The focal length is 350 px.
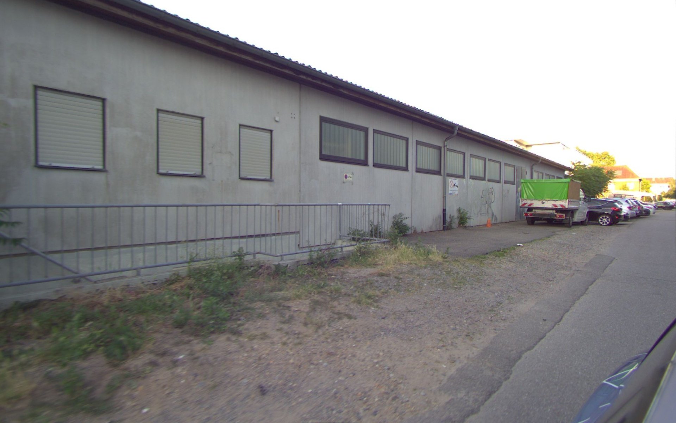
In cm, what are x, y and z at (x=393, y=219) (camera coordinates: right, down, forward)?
(181, 35, 1063)

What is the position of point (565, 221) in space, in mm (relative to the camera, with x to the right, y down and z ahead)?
(11987, 722, 18076)

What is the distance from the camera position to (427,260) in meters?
6.43

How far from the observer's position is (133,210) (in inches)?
214

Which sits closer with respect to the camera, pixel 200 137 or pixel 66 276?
pixel 66 276

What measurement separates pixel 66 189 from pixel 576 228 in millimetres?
17354

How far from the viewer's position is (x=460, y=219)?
14.1 metres

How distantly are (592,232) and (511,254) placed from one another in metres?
8.14

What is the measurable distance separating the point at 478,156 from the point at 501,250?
26.9 ft

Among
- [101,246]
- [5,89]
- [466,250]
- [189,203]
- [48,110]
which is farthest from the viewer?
[466,250]

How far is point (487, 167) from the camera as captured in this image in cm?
1617

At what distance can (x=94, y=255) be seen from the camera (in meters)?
5.08

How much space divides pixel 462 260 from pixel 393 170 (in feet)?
14.2

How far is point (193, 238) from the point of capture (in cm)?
611

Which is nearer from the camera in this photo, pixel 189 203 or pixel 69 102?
pixel 69 102

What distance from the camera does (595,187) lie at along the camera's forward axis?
97.1ft

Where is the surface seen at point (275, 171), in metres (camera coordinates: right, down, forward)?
(-1.22, -0.72, 7.40)

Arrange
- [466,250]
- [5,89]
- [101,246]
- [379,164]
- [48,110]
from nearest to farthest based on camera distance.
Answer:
[5,89] → [48,110] → [101,246] → [466,250] → [379,164]

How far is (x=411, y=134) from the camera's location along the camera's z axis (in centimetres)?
1122

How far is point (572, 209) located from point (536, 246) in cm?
884

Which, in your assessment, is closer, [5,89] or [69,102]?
[5,89]

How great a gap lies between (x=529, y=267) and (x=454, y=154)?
7.49m

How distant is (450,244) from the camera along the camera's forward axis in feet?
28.7
